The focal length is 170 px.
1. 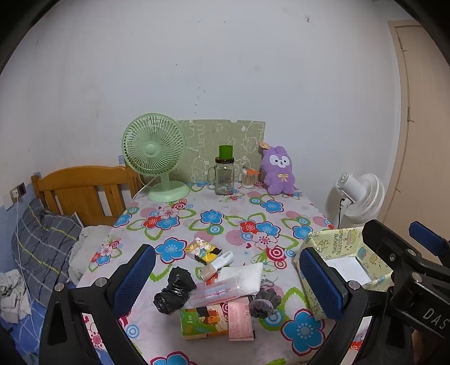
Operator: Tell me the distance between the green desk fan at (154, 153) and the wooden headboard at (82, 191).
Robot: About 62.2 centimetres.
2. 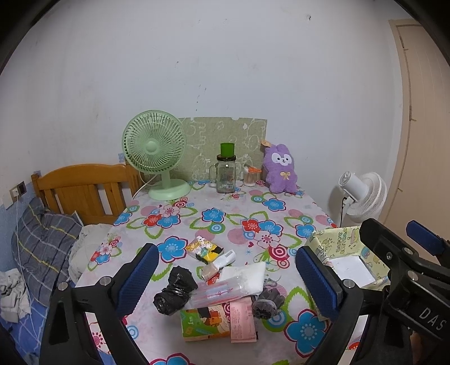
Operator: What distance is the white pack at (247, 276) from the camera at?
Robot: About 27.7 centimetres.
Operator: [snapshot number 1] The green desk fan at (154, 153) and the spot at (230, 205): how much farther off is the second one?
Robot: About 11.6 centimetres.
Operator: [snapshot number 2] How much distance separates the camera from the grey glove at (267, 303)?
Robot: About 23.3 centimetres.
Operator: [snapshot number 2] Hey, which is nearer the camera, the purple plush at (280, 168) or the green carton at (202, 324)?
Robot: The green carton.
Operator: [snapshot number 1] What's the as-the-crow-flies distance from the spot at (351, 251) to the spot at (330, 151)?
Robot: About 63.0 centimetres.
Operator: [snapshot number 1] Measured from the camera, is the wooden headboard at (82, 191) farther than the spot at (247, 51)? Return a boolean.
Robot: True
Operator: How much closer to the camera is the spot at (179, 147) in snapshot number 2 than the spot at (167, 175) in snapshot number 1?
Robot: 13.4 centimetres.
